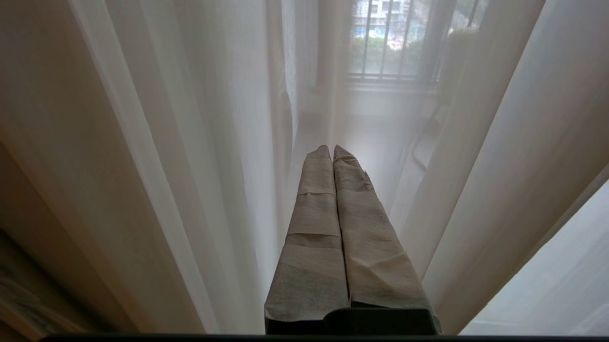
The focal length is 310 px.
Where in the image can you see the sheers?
[214,142]

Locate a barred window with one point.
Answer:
[394,43]

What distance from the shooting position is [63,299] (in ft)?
2.13

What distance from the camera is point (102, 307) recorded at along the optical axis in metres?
0.71

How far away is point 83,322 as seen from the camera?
2.271 ft
